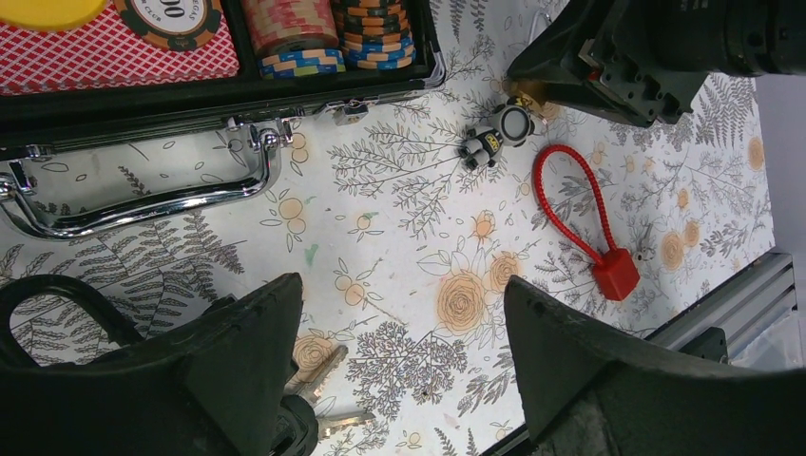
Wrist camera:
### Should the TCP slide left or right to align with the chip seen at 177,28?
left

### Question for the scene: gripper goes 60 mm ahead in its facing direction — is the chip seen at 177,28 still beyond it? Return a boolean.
true

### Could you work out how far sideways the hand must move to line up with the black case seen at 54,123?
123 mm to the left

